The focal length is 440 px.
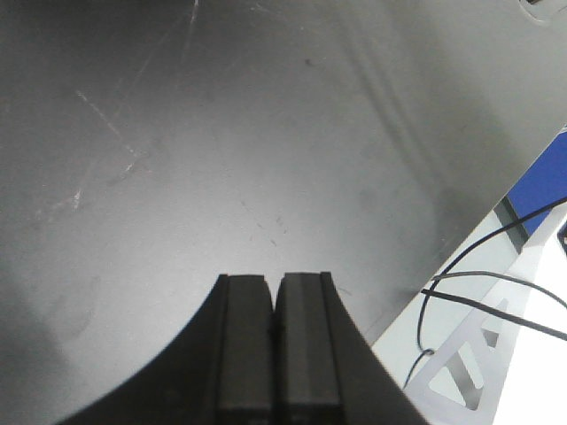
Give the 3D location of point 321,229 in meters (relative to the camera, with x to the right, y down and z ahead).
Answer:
(0.033, 0.025, 0.301)

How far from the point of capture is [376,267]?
315mm

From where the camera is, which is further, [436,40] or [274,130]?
[436,40]

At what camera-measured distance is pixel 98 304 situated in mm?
218

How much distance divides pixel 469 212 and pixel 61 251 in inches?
12.81

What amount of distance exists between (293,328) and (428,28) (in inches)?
16.46

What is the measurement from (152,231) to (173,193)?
0.085 ft

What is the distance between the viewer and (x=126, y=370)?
217 millimetres

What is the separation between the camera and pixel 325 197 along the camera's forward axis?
311mm

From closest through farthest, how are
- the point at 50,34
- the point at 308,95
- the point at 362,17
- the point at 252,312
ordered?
the point at 252,312, the point at 50,34, the point at 308,95, the point at 362,17

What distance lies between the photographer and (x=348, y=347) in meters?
0.085

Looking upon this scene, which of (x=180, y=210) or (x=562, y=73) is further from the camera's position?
(x=562, y=73)

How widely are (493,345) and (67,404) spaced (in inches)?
15.88

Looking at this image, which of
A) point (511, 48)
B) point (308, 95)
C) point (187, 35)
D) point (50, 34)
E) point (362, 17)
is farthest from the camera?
point (511, 48)

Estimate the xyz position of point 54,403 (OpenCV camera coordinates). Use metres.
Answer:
(-0.098, 0.094, 0.198)

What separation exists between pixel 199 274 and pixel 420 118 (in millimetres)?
250

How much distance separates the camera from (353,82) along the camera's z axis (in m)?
0.359

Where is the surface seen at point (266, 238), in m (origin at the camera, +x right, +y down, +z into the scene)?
(-0.004, 0.029, 0.278)

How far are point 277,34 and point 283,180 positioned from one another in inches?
4.62

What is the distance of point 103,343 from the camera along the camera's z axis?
215 mm

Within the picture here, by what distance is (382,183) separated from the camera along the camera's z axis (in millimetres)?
343

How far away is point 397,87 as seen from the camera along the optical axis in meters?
0.386

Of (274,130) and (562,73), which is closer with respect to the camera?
(274,130)
